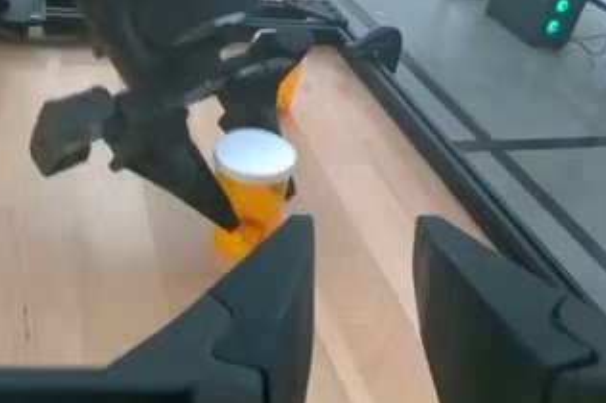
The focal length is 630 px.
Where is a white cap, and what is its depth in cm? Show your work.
Pixel: (254, 154)
Edges: (215, 156), (296, 156)
Apparent size = 296 - 215 = 81 px
Actual size ≈ 4.4 cm
Depth = focal length * actual size / apparent size = 630 * 4.4 / 81 = 34.2 cm
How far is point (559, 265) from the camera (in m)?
0.42
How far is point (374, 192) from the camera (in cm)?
47.6
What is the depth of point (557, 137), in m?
2.60
